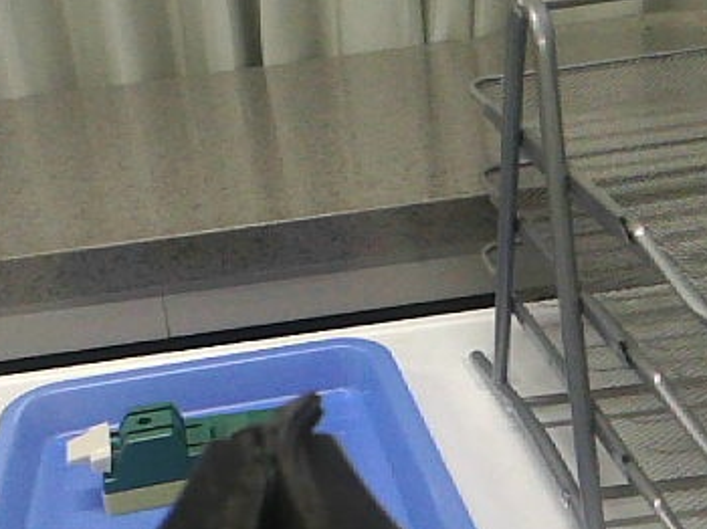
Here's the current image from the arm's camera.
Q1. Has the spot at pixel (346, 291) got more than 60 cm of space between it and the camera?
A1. Yes

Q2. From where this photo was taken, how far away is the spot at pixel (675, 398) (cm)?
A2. Roughly 40 cm

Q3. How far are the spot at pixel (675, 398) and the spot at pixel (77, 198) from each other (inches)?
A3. Roughly 22 in

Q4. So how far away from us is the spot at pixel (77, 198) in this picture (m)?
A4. Roughly 0.83 m

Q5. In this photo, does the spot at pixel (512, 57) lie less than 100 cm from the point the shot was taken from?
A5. Yes

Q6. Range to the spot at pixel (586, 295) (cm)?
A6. Roughly 47 cm

